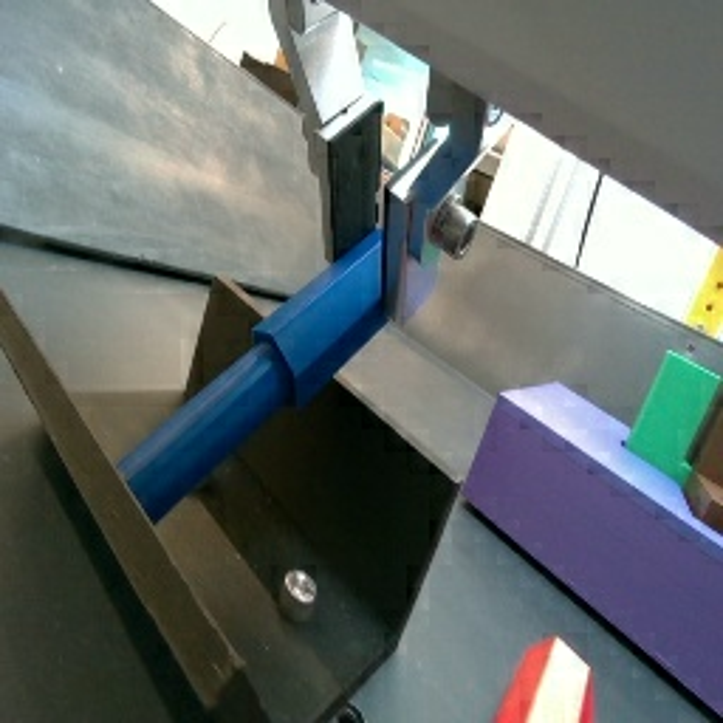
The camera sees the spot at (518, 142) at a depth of 60.1 centimetres.
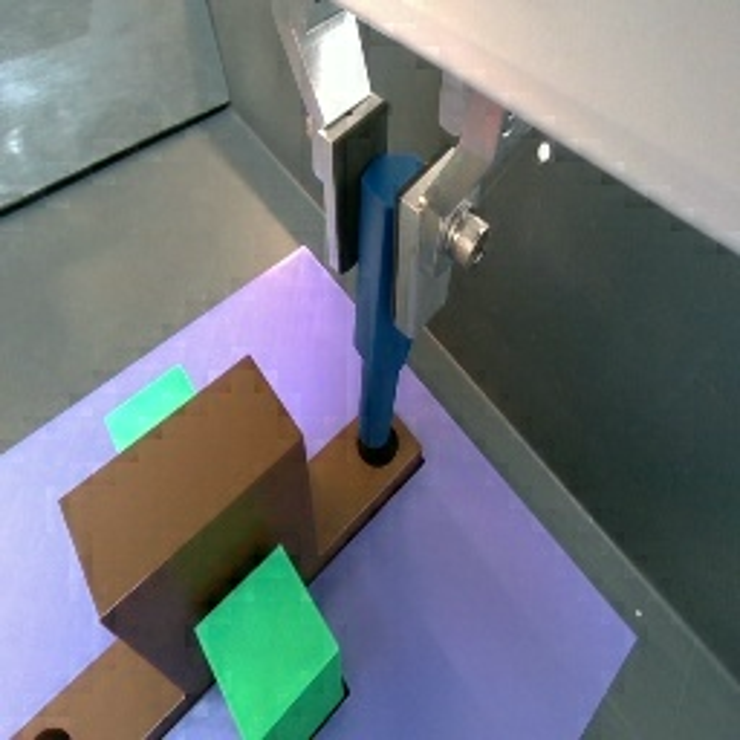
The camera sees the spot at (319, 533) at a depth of 19.0 centimetres.
